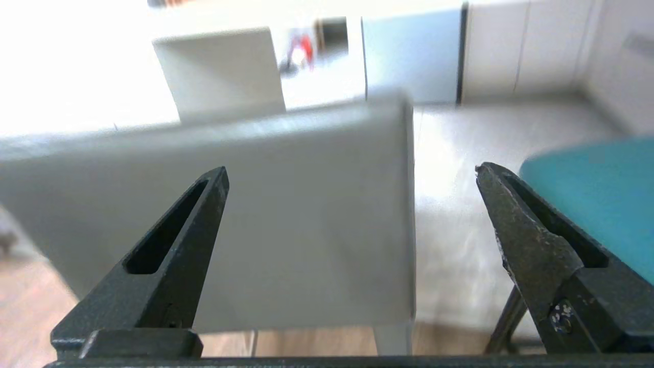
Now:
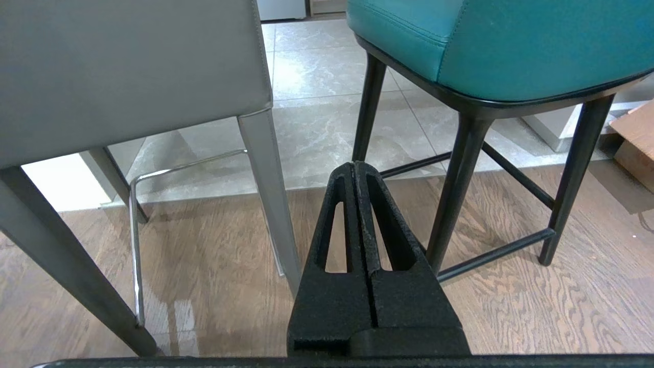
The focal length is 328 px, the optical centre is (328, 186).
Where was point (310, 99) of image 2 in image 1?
[452, 201]
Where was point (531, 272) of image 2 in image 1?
out of view
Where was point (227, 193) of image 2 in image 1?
hidden
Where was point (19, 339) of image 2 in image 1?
out of view
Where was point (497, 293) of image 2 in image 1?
out of view
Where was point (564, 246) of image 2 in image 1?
out of view
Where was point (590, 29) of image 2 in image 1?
out of view
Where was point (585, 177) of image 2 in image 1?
out of view
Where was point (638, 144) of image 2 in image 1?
out of view
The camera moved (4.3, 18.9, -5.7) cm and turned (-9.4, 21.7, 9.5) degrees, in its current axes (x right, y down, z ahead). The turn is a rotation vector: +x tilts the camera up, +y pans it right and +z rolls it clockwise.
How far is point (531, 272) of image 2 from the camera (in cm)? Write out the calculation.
In image 1: out of view, so can't triangulate
Depth by eye ≈ 82.9 cm
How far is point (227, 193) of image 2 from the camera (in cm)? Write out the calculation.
In image 1: hidden, so can't triangulate
Depth by eye ≈ 106.2 cm
